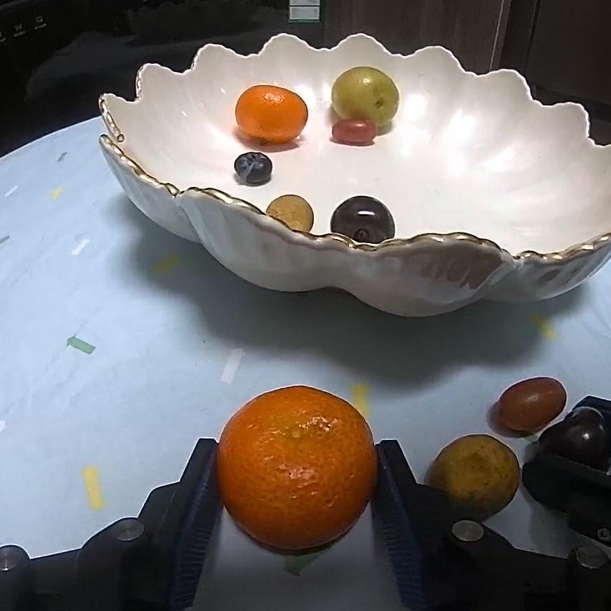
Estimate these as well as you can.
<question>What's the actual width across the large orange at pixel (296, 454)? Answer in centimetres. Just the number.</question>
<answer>4.1</answer>
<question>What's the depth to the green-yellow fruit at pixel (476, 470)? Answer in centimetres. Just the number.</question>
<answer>10.8</answer>
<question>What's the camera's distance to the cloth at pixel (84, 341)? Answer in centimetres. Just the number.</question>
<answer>15.9</answer>
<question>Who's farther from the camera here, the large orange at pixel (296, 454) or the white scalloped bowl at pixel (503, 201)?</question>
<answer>white scalloped bowl</answer>
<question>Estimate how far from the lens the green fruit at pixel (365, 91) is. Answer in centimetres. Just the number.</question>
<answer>24.9</answer>
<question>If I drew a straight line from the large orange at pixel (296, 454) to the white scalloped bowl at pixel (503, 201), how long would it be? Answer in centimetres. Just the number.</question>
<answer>20.8</answer>
